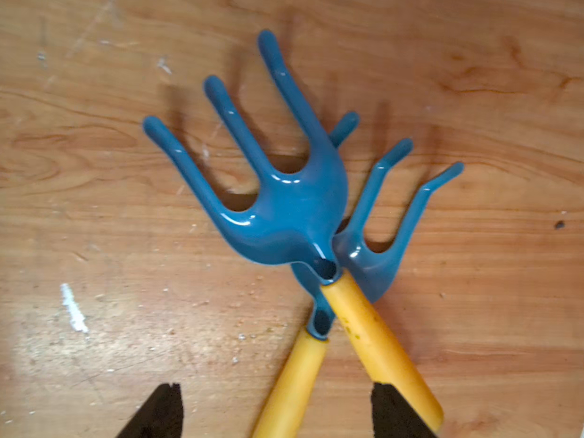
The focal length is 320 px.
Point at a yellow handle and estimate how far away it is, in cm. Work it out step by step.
Location: (278, 424)
Opposite edges: (263, 409), (300, 423)
Apparent size = sqrt((300 - 263)^2 + (423 - 409)^2) = 40 px
Real size: about 2.4 cm
Distance from the camera = focal length * real size / apparent size = 320 * 2.4 / 40 = 19.2 cm
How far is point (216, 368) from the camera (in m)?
0.192
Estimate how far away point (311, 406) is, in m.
0.212
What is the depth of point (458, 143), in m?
0.188
